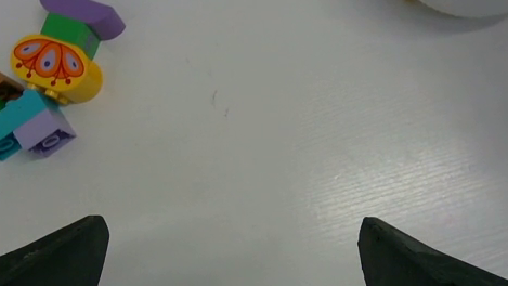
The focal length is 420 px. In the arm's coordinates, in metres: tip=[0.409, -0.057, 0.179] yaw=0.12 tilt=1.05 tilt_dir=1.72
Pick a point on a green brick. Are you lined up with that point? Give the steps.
Green brick: at (62, 27)
Going straight down, the gripper lands at: (252, 238)
Offset right in the image ~ -0.145 m
Offset up in the image ~ 0.162 m
Image right, in the arm's axes = (cos(yaw), sin(yaw)) = (cos(0.12), sin(0.12)) = (0.993, 0.120)
Image up, in the arm's axes = (-sin(yaw), cos(yaw)) = (-0.120, 0.993)
Move = offset right * image right + offset up * image up = -0.145 * (0.993, 0.120) + 0.162 * (-0.120, 0.993) = (-0.163, 0.143) m
Goal = tip + move = (0.409, -0.057) + (-0.163, 0.143) = (0.246, 0.086) m
Distance to move = sqrt((-0.163)**2 + 0.143**2) = 0.217 m
Lined up (within 0.02 m)? 0.217 >= 0.02, so no
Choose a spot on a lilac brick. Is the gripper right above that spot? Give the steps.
Lilac brick: at (47, 130)
Going straight down, the gripper lands at: (252, 238)
Offset right in the image ~ -0.152 m
Offset up in the image ~ 0.081 m
Image right, in the arm's axes = (cos(yaw), sin(yaw)) = (cos(0.12), sin(0.12)) = (0.993, 0.120)
Image up, in the arm's axes = (-sin(yaw), cos(yaw)) = (-0.120, 0.993)
Move = offset right * image right + offset up * image up = -0.152 * (0.993, 0.120) + 0.081 * (-0.120, 0.993) = (-0.161, 0.062) m
Goal = tip + move = (0.409, -0.057) + (-0.161, 0.062) = (0.248, 0.005) m
Distance to move = sqrt((-0.161)**2 + 0.062**2) = 0.173 m
Lined up (within 0.02 m)? 0.173 >= 0.02, so no
